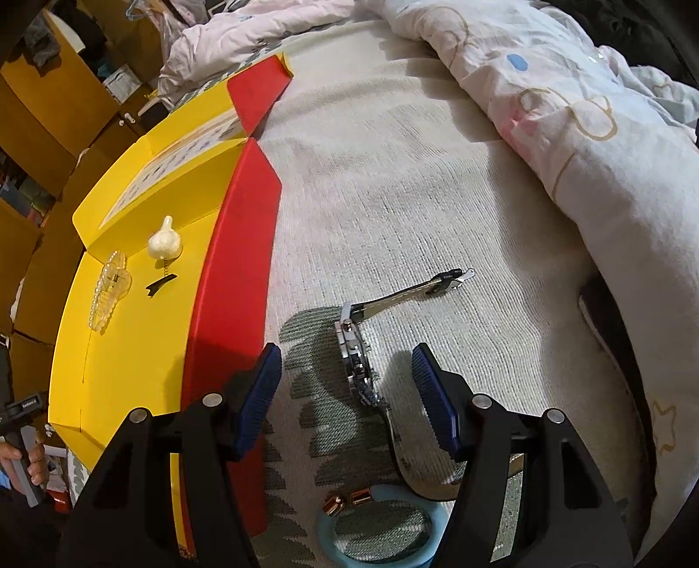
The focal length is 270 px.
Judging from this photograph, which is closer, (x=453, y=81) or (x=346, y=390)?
(x=346, y=390)

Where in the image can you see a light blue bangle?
[380,524]

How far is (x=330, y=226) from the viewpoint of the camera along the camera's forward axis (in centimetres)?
18.2

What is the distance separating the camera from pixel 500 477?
44 millimetres

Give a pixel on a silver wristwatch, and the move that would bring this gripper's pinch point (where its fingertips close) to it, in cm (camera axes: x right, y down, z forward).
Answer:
(362, 350), offset (0.8, -0.2, 0.4)

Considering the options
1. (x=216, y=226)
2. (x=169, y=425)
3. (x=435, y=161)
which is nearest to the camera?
(x=169, y=425)

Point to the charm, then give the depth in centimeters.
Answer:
(164, 243), 19.8 centimeters

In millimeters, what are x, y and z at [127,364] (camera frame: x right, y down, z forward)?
(-204, 78, 184)

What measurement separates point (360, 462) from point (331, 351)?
0.061m

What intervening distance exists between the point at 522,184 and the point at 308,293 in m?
0.162

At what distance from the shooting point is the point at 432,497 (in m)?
0.090

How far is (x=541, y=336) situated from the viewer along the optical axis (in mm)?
118

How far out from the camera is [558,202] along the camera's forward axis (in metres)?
0.120

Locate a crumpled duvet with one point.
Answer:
[568,109]

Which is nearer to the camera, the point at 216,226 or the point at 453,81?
the point at 216,226

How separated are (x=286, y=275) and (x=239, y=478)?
0.123m

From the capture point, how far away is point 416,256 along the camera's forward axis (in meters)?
0.156

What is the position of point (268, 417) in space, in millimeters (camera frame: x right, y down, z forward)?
(-42, 75, 132)

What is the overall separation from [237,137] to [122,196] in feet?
0.882

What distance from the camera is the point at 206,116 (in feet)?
1.185

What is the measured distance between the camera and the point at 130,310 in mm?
219
